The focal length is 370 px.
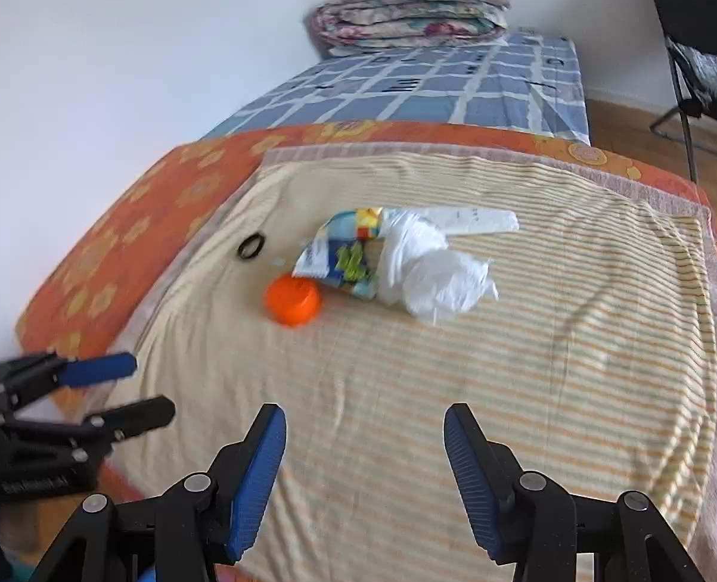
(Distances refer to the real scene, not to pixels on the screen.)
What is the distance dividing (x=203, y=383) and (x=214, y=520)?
25.8 centimetres

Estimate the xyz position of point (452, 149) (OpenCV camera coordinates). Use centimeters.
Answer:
(12.2, -18.8, 44.9)

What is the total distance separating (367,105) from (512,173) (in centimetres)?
47.5

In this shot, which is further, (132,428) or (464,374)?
(464,374)

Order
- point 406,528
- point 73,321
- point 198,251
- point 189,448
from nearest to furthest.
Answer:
1. point 406,528
2. point 189,448
3. point 198,251
4. point 73,321

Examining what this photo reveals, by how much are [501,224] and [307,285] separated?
0.623 ft

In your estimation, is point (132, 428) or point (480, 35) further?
point (480, 35)

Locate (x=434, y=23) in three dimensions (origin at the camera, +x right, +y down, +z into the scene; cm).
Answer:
(26.6, -97.3, 104.5)

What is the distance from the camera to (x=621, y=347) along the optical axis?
0.759 ft

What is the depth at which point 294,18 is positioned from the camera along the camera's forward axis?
1.129 metres

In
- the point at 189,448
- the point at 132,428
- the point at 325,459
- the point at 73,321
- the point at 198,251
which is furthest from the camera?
the point at 73,321

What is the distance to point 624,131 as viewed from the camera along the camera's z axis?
3.456 ft

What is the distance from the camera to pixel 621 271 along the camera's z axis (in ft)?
0.892

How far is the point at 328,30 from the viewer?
118.3 centimetres

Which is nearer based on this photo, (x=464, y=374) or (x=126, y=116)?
(x=464, y=374)

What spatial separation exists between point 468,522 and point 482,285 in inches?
6.22

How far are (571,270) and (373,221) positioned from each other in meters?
0.197

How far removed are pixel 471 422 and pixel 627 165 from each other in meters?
0.522

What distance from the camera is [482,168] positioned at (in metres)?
0.411

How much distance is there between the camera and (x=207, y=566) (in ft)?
0.164

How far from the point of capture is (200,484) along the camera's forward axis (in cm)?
7.2

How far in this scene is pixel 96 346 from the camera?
39.7 cm

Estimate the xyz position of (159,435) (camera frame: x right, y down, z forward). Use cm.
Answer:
(-18.0, 12.6, 27.5)
